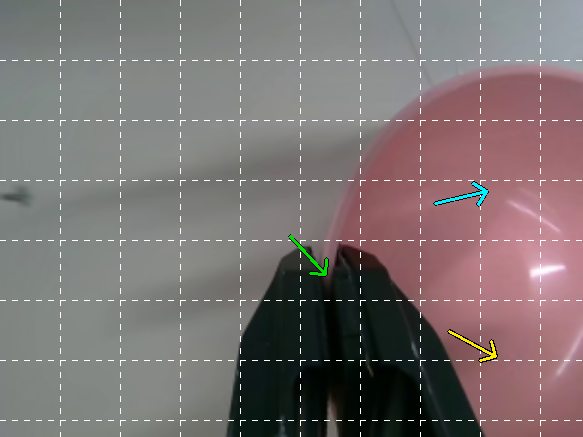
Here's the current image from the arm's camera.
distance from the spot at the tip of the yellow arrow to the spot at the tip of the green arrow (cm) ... 9.4
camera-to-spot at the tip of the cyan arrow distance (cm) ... 12.8
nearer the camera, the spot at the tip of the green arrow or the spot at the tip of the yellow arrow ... spot at the tip of the green arrow
